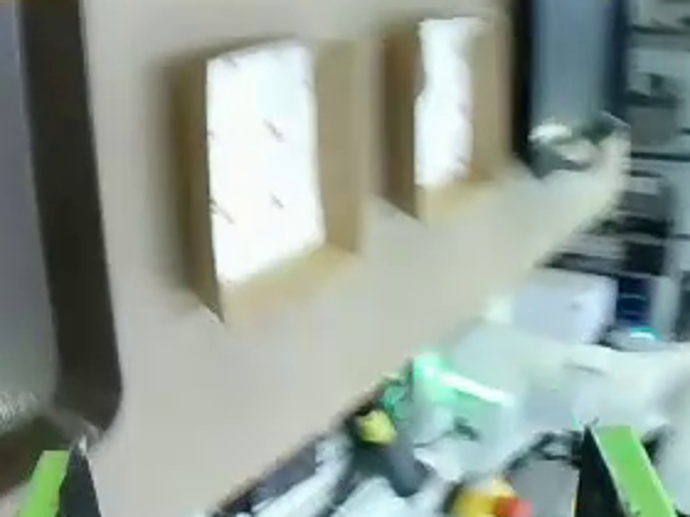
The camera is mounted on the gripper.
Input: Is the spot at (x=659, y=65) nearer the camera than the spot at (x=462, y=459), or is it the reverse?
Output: the spot at (x=462, y=459)
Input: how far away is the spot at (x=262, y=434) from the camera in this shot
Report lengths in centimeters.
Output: 57.1 centimeters
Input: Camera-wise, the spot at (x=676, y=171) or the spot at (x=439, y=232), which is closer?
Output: the spot at (x=439, y=232)
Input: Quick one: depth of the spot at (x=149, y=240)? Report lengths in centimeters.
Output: 46.3 centimeters
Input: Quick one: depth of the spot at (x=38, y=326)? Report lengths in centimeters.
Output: 40.6 centimeters
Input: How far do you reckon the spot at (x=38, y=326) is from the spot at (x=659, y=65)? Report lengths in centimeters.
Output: 244.1 centimeters
